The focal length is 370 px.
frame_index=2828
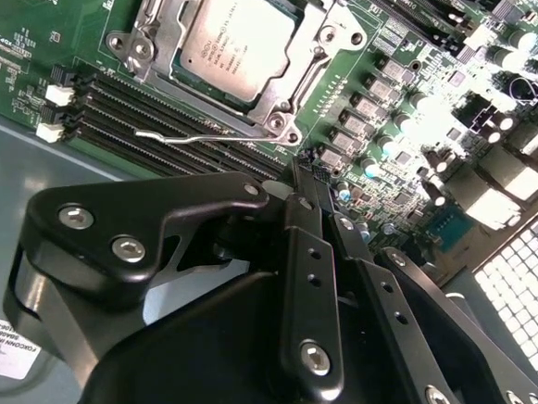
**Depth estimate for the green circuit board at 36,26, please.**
0.164 m

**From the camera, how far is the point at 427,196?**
0.212 m

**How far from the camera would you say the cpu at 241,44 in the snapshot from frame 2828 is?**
0.160 m

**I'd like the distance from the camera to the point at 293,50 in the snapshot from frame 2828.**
0.162 m

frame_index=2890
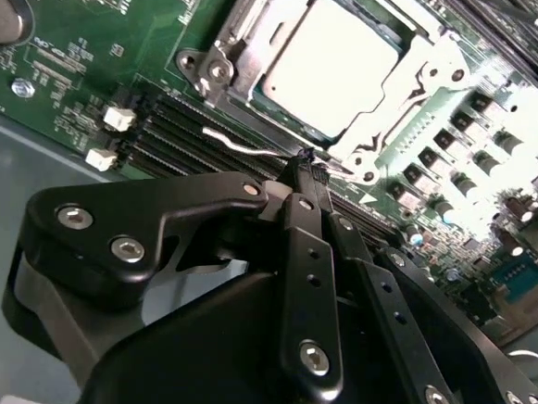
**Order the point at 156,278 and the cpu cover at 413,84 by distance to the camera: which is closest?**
the point at 156,278

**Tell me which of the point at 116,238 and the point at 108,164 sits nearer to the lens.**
the point at 116,238

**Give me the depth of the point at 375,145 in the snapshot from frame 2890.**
0.160 m

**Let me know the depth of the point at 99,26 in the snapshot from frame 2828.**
0.164 m

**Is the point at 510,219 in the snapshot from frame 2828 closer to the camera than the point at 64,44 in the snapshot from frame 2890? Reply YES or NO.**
NO

